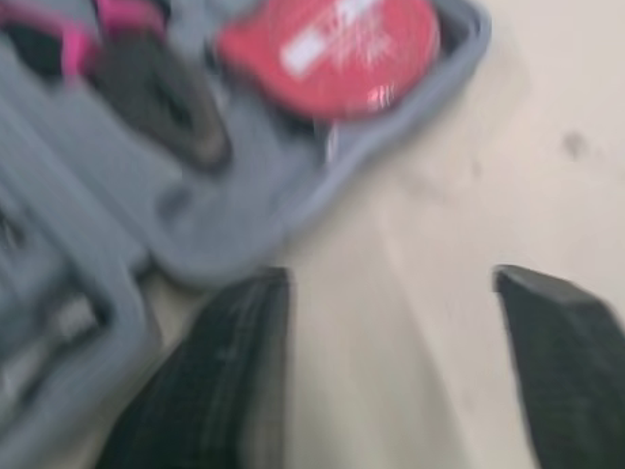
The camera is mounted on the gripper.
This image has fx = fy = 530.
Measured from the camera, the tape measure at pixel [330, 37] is 0.172m away.
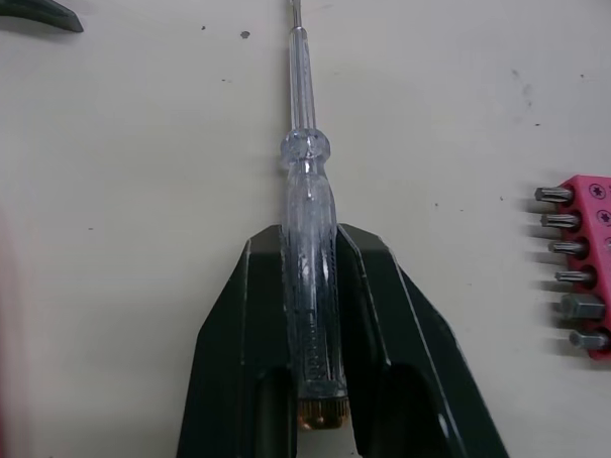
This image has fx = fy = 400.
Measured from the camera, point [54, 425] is 0.088m away.
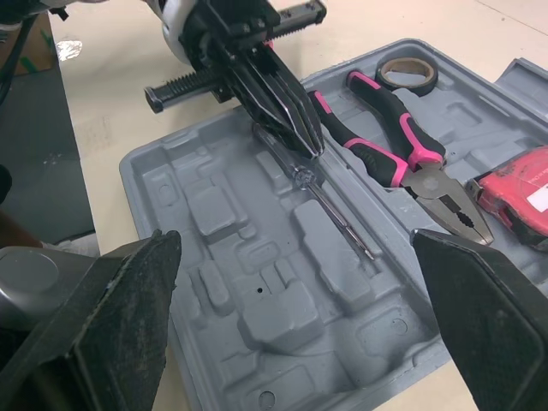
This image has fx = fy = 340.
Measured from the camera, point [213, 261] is 0.188m away.
